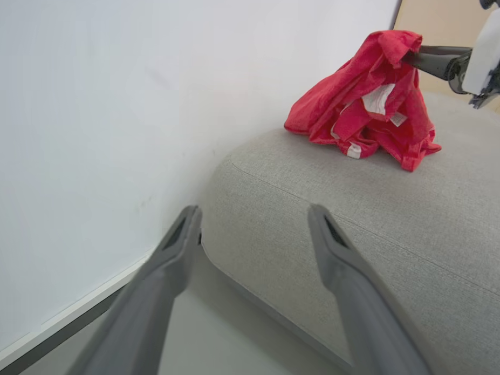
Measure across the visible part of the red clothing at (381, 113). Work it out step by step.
Actual span ≈ 19.5 cm
Opposite edges: (340, 68), (422, 158)
Span in pixels = √((422 - 340)² + (158 - 68)²) = 122 px
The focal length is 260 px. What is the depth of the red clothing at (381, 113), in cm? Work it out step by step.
Depth = focal length × actual span / span in pixels = 260 × 19.5 / 122 = 41.6 cm
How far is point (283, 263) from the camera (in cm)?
42.2
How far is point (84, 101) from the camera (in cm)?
36.8
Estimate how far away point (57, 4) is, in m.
0.300
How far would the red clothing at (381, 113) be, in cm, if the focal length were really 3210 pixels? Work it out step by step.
Depth = focal length × actual span / span in pixels = 3210 × 19.5 / 122 = 513.1 cm
